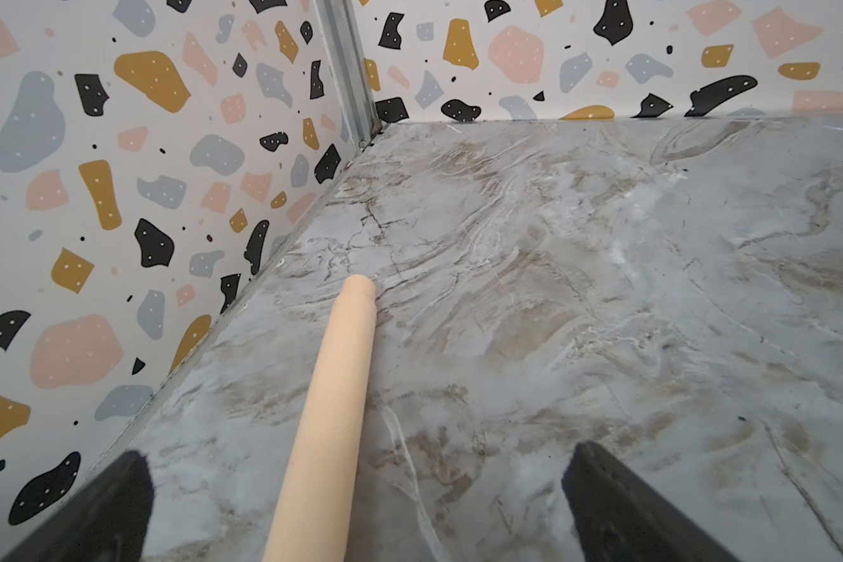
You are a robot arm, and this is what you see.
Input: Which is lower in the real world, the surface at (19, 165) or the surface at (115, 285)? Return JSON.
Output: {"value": "surface at (115, 285)"}
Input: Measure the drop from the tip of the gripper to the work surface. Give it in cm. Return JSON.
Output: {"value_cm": 13.1}
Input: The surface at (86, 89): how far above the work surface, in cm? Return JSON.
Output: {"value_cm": 17.4}
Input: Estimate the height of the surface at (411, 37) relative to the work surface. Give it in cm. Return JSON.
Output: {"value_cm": 8.9}
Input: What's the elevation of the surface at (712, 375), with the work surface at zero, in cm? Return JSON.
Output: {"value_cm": 0.0}
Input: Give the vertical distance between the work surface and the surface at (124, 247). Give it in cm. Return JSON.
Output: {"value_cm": 6.7}
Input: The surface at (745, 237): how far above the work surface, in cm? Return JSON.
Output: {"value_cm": 0.0}
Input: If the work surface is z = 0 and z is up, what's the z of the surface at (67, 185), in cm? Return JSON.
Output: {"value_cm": 12.8}
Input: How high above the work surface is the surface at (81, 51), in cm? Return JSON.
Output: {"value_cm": 19.6}
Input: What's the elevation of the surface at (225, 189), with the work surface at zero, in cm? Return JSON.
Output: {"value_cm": 4.6}
